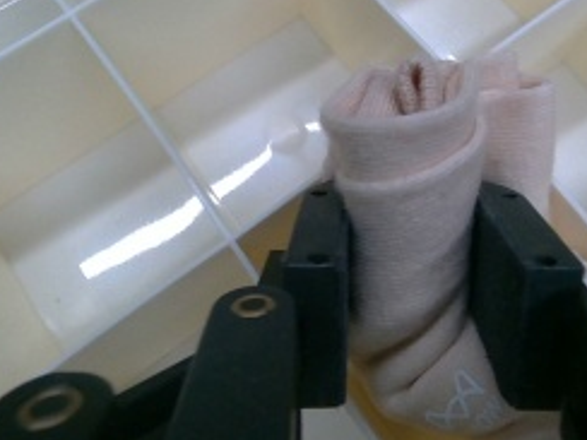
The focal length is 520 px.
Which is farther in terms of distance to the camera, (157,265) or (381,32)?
(157,265)

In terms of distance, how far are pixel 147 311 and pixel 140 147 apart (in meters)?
0.069

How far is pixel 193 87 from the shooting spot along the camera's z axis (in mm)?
165

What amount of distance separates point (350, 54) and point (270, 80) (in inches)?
1.07

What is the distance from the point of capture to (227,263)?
0.111 meters

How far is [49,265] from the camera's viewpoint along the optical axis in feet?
0.517

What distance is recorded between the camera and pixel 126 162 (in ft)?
0.533

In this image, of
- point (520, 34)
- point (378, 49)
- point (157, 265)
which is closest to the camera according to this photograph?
point (520, 34)

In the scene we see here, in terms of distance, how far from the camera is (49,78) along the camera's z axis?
0.132 metres

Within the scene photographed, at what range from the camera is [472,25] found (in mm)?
161

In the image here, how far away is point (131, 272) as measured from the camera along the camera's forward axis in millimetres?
154

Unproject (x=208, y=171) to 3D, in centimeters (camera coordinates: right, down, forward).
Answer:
(-2.5, -1.4, 15.8)

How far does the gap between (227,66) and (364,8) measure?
5.8 centimetres

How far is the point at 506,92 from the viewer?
0.087 metres

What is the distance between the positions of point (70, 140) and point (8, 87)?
1.12 inches

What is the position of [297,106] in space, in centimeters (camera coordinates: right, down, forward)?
(0.1, -3.5, 16.0)

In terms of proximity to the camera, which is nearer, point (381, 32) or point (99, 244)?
point (381, 32)
